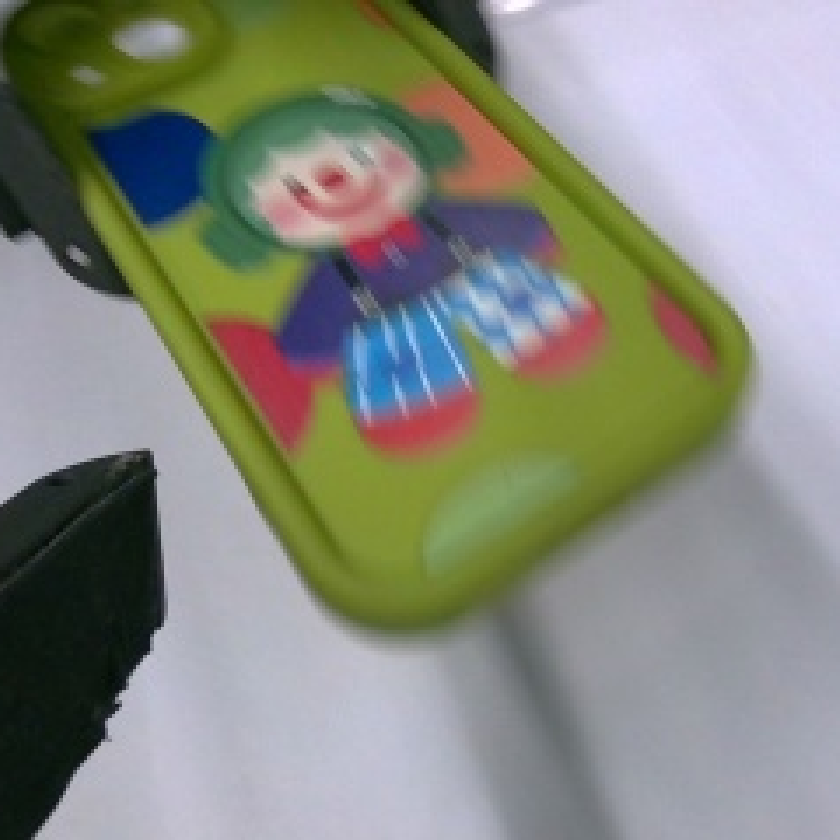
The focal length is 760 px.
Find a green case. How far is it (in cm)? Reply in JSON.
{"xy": [460, 355], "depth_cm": 11.7}
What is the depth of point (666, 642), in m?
0.178
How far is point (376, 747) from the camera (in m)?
0.172
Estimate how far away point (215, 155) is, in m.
0.139
